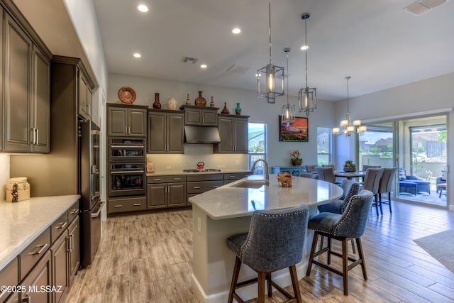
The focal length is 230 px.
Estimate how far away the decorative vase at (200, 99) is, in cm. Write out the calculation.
Edges: (200, 90), (200, 106)
Real size ~ 40.2 cm
Size in pixels = 106 - 90 = 16 px
Distance from the camera = focal length * real size / size in pixels = 230 * 40.2 / 16 = 577.9 cm
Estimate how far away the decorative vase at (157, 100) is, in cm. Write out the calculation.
Edges: (157, 92), (157, 108)
Real size ~ 38.5 cm
Size in pixels = 108 - 92 = 16 px
Distance from the camera = focal length * real size / size in pixels = 230 * 38.5 / 16 = 553.4 cm
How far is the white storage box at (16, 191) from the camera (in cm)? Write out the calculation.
Edges: (16, 177), (16, 201)
Real size ~ 23.7 cm
Size in pixels = 201 - 177 = 24 px
Distance from the camera = focal length * real size / size in pixels = 230 * 23.7 / 24 = 227.1 cm
